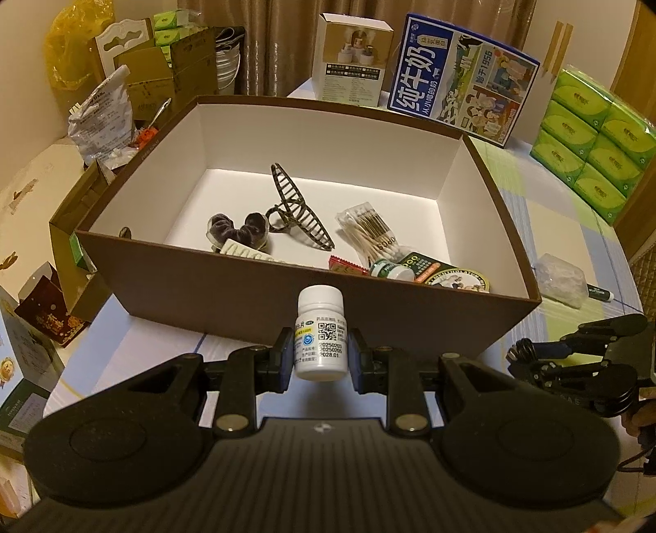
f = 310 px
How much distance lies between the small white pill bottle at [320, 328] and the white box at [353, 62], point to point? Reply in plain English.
Taking depth into account, the small white pill bottle at [320, 328] and the white box at [353, 62] are 56.7 centimetres apart.
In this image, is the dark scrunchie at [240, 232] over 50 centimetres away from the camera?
no
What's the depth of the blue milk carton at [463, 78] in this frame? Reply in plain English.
Relative to the camera, the blue milk carton at [463, 78] sits at a depth of 48.9 centimetres.
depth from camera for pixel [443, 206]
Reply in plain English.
The range from the camera to pixel [443, 206] is 38.8 centimetres.
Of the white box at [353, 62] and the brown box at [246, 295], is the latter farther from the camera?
no
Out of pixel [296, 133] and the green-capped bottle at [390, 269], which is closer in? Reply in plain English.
Looking at pixel [296, 133] and the green-capped bottle at [390, 269], the camera sits closer to the green-capped bottle at [390, 269].
